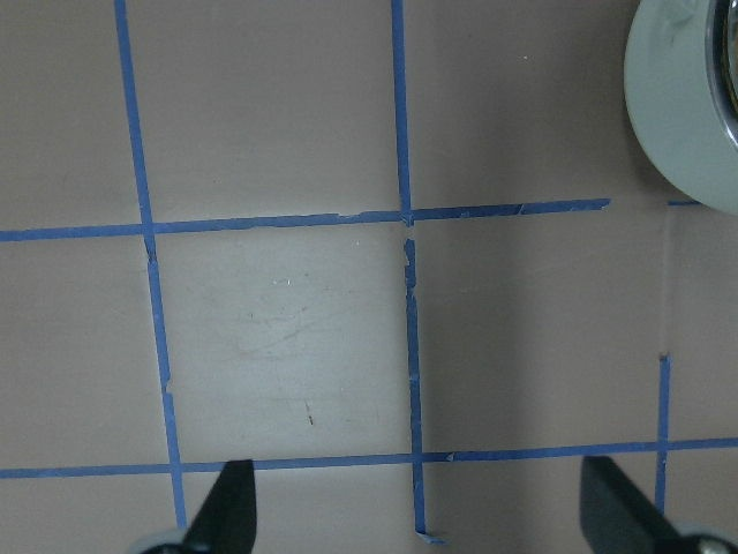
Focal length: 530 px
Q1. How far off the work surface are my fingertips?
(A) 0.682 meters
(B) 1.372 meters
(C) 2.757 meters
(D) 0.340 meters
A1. D

